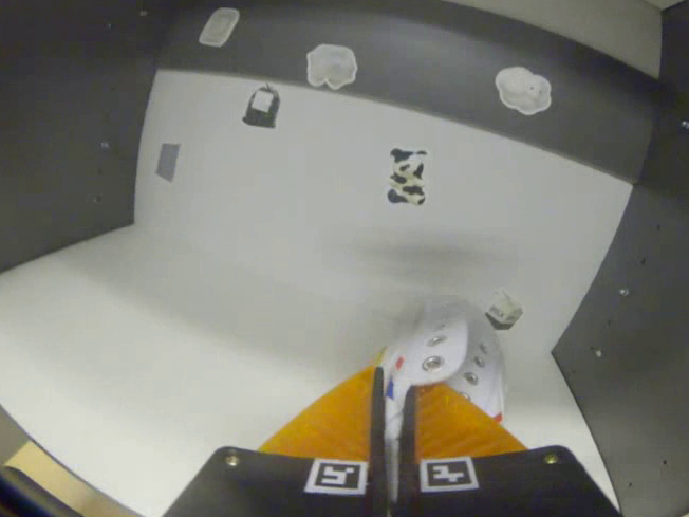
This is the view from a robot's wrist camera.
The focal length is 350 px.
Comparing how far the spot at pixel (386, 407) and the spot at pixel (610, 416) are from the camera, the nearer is the spot at pixel (386, 407).
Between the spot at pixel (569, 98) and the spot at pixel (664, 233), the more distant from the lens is the spot at pixel (569, 98).
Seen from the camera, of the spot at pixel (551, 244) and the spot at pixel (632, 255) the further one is the spot at pixel (551, 244).
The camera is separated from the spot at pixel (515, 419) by 210 millimetres.
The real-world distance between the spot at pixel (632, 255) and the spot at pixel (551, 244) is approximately 78 millimetres.
